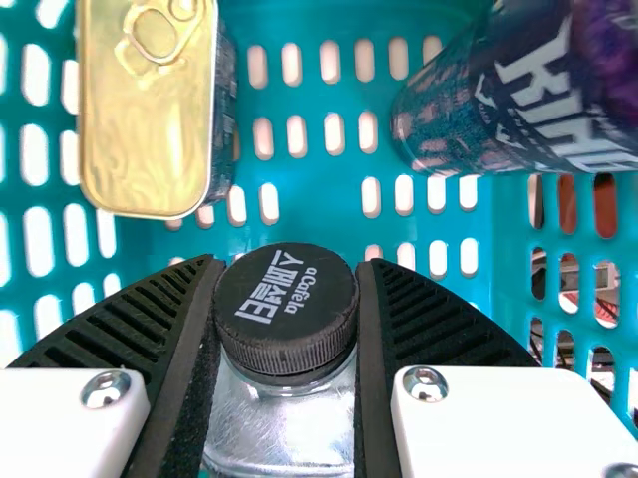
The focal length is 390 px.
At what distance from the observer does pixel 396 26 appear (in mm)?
199

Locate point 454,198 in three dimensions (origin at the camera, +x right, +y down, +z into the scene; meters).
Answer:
(0.074, -0.019, 0.212)

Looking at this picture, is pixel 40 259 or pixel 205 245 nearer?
pixel 40 259

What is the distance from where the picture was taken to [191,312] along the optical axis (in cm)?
9.6

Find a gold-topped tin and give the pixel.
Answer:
(150, 111)

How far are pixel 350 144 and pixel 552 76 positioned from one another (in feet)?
0.446

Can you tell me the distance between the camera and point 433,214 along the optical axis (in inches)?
8.39

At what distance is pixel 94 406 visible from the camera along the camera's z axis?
0.062 metres

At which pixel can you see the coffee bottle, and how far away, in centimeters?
[284, 304], 10.3 centimeters

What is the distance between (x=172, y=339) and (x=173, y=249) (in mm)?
134

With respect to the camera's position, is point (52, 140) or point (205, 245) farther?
point (205, 245)

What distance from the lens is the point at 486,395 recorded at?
0.064 metres

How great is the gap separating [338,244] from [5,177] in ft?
0.479

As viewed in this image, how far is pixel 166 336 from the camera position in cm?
8.7

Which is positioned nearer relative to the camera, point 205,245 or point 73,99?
point 73,99

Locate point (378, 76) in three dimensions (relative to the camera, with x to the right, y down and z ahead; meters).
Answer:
(0.031, -0.082, 0.202)

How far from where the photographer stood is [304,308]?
102 millimetres

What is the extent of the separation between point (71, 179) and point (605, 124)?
0.586 ft

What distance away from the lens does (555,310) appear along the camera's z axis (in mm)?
173
